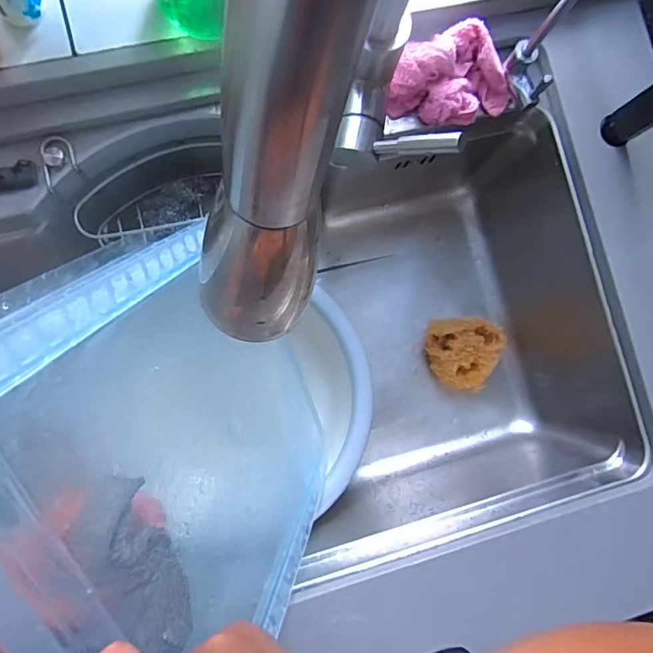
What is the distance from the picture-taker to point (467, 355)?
634mm

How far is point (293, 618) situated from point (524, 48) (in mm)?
543

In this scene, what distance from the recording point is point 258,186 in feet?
0.446

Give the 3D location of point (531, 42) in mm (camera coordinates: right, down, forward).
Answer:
(183, -253, 432)

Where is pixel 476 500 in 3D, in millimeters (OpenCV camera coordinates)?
(156, 182, 505)

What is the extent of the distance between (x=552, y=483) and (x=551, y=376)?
0.518 feet

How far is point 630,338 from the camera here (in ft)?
1.571

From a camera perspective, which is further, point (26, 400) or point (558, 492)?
point (558, 492)

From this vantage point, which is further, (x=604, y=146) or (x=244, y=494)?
(x=604, y=146)

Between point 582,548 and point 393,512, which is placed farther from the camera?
point 393,512

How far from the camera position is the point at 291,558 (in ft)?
1.397

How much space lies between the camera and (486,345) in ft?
2.066

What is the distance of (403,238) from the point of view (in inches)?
26.29

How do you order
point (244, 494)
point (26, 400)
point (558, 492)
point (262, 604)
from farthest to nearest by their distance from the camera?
point (558, 492), point (244, 494), point (262, 604), point (26, 400)

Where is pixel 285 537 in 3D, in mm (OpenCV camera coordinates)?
(-37, 190, 435)

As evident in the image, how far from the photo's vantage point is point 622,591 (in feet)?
1.476

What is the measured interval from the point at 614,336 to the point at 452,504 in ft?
0.784

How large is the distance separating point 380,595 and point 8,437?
34.1 cm

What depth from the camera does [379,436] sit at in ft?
2.170

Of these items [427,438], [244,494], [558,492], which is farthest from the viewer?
[427,438]

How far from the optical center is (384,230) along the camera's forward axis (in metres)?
0.665

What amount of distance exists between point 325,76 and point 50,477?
0.748 ft

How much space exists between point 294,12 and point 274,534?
42.0 cm
